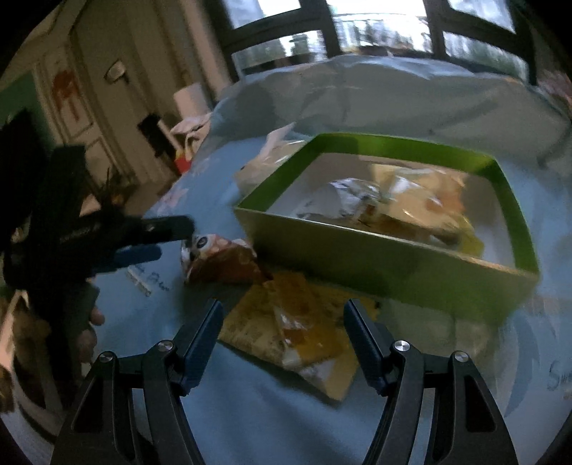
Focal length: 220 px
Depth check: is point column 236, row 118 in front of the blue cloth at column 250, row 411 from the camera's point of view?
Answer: No
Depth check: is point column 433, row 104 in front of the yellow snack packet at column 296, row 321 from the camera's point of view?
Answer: No
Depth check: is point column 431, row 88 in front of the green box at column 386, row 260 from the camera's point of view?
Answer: No
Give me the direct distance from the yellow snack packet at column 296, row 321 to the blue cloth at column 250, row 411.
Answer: ~8.0 cm
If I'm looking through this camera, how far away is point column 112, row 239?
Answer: 10.3 cm, roughly.
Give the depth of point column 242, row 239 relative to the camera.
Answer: Roughly 27.4 cm from the viewpoint.
